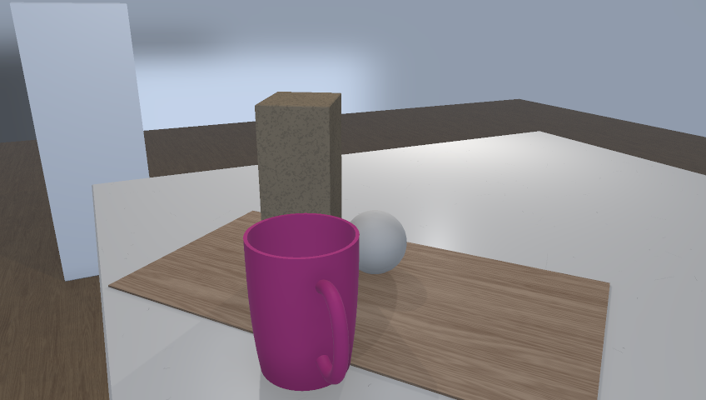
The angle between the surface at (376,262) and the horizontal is 74 degrees.
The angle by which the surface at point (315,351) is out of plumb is 4 degrees.
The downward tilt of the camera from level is 20 degrees.
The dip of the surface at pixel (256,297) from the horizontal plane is 88 degrees.
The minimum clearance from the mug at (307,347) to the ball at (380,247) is 0.09 meters.
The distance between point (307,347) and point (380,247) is 0.17 meters.
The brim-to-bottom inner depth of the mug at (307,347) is 0.10 meters.
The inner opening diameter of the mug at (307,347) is 0.08 meters.
